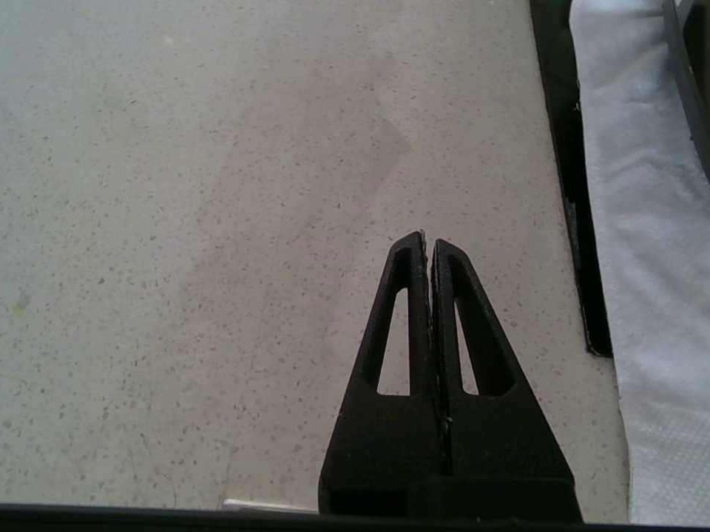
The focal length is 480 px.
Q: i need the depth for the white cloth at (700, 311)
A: Around 0.306 meters.
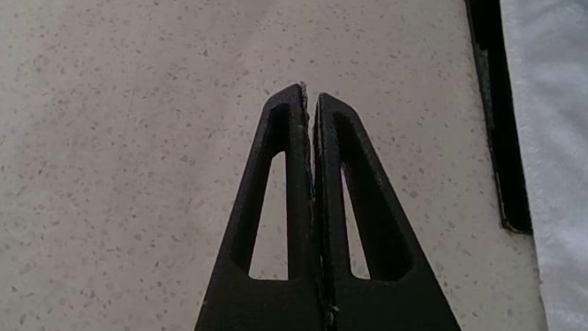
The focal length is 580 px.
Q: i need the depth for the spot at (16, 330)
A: Around 0.257 meters.
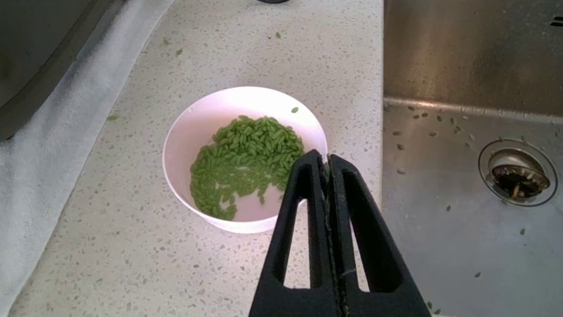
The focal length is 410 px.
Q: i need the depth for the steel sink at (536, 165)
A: Around 0.608 meters.
